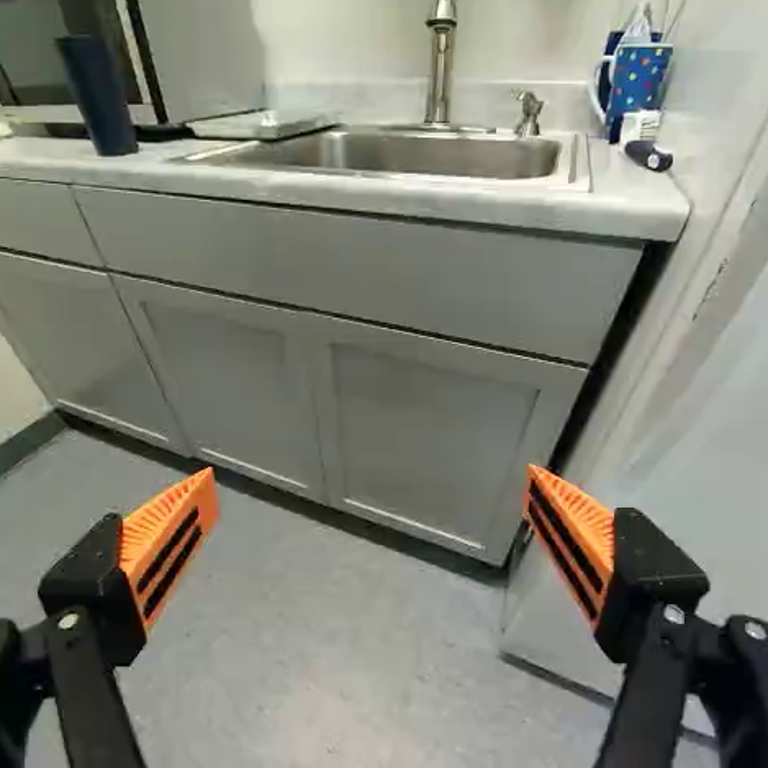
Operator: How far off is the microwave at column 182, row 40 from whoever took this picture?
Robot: Approx. 75.4 cm
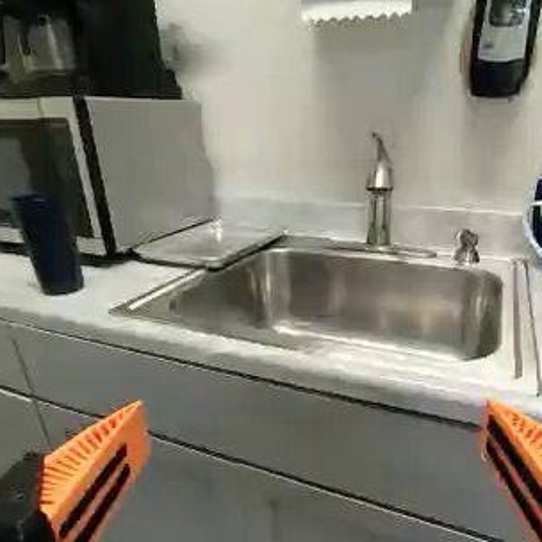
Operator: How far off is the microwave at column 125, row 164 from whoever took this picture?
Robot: Approx. 85.4 cm
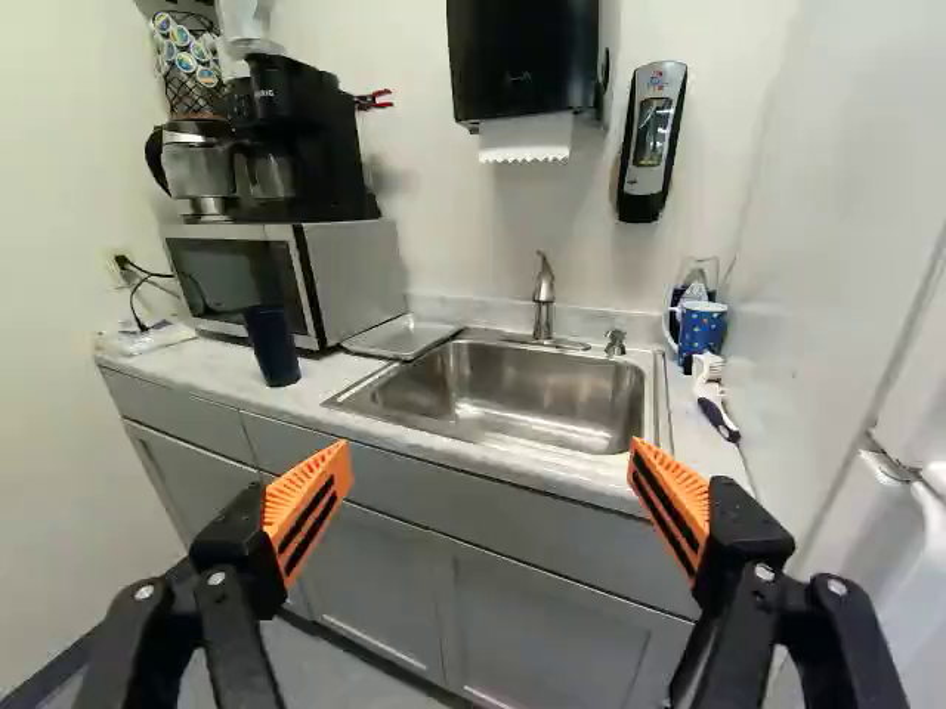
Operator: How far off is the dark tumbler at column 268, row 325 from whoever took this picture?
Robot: Approx. 67.6 cm
